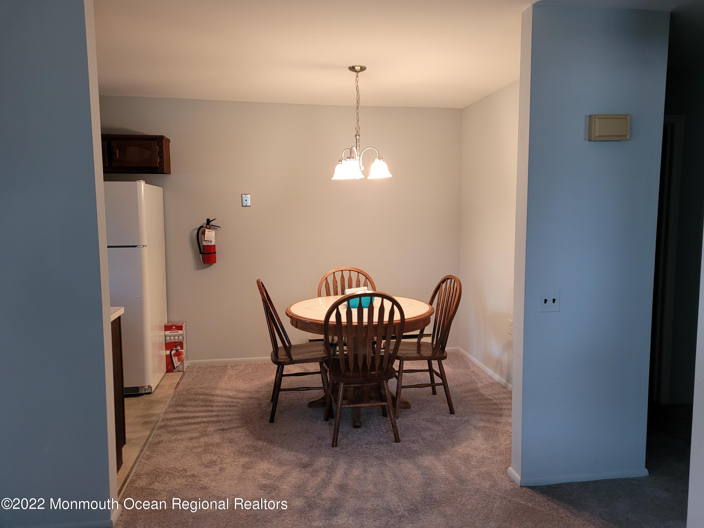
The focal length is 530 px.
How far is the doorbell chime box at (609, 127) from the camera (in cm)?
265.5
